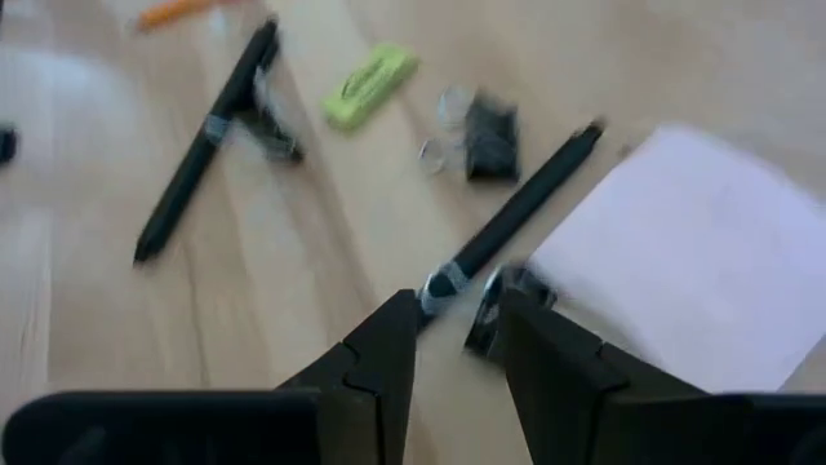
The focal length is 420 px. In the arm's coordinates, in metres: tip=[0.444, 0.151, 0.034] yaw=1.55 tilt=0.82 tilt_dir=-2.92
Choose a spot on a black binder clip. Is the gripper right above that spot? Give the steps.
Black binder clip: at (488, 310)
Spot straight below the gripper: (473, 333)
Error right in the picture ≈ 0.006 m
Error up in the picture ≈ 0.008 m
Picture right, in the arm's axes = (cos(yaw), sin(yaw)) = (cos(1.55), sin(1.55)) = (0.021, 1.000)
Picture up, in the arm's axes = (-sin(yaw), cos(yaw)) = (-1.000, 0.021)
Move = error right * picture right + error up * picture up = 0.006 * (0.021, 1.000) + 0.008 * (-1.000, 0.021) = (-0.008, 0.006) m
Goal = tip + move = (0.444, 0.151) + (-0.008, 0.006) = (0.436, 0.157) m
Length of the move = sqrt((-0.008)^2 + 0.006^2) = 0.010 m
Lined up (within 0.02 m)? 0.010 < 0.02, so yes
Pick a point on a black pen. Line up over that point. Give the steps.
Black pen: at (518, 212)
Spot straight below the gripper: (473, 333)
Error right in the picture ≈ 0.019 m
Error up in the picture ≈ 0.043 m
Picture right, in the arm's axes = (cos(yaw), sin(yaw)) = (cos(1.55), sin(1.55)) = (0.021, 1.000)
Picture up, in the arm's axes = (-sin(yaw), cos(yaw)) = (-1.000, 0.021)
Move = error right * picture right + error up * picture up = 0.019 * (0.021, 1.000) + 0.043 * (-1.000, 0.021) = (-0.043, 0.020) m
Goal = tip + move = (0.444, 0.151) + (-0.043, 0.020) = (0.401, 0.171) m
Length of the move = sqrt((-0.043)^2 + 0.020^2) = 0.047 m
Lined up to begin with (within 0.02 m)? 0.047 >= 0.02, so no
